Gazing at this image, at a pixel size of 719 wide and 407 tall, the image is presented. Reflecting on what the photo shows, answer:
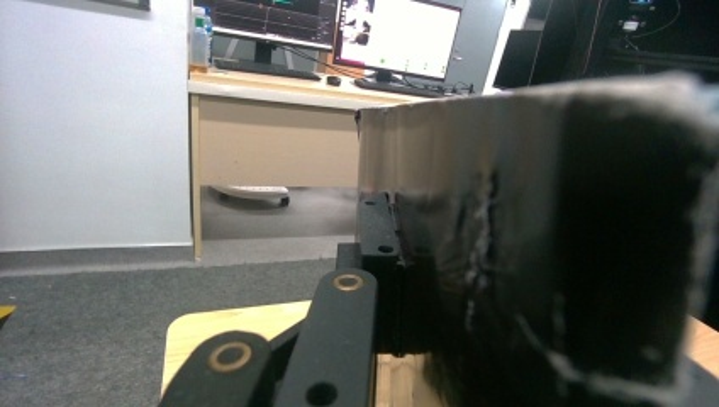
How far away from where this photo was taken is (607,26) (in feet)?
4.340

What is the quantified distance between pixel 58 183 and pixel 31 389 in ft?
2.115

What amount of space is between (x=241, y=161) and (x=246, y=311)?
3.551 feet

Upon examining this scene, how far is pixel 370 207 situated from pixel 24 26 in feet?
4.617

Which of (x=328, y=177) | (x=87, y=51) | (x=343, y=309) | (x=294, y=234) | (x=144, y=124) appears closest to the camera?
(x=343, y=309)

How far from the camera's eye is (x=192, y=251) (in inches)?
59.69

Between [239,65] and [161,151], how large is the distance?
49.9 cm

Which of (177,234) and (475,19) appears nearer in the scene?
(177,234)

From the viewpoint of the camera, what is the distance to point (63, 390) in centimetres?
94.4

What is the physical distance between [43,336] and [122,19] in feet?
3.199

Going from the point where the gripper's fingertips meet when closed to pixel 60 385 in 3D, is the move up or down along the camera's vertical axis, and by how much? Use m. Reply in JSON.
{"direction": "down", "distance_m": 0.468}

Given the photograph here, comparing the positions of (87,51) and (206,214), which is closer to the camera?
(87,51)

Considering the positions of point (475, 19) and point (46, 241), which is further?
point (475, 19)

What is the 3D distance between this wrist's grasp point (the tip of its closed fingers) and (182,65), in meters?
1.328

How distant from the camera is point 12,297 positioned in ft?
3.906

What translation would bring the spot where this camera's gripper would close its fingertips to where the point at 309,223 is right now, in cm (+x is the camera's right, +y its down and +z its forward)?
(-28.3, 9.7, 187.6)

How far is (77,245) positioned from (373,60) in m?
1.488

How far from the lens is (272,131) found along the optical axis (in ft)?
4.696

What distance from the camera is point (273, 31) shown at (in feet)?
5.396

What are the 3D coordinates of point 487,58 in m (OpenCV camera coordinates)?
(1.229, -1.402, 3.539)

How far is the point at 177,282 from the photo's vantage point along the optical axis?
138.7 centimetres

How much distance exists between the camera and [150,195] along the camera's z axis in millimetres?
1362

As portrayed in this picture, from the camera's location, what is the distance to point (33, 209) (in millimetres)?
1245

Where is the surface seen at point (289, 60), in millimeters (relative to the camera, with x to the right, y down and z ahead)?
(-381, -769, 1967)

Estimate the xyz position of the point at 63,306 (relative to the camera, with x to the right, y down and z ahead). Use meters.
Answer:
(-0.970, 0.335, 1.193)

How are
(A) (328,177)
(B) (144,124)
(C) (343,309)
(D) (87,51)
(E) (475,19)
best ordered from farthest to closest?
(E) (475,19) > (A) (328,177) > (B) (144,124) > (D) (87,51) > (C) (343,309)

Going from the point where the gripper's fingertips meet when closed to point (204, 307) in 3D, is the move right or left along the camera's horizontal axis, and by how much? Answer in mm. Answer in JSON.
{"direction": "left", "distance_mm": 558}
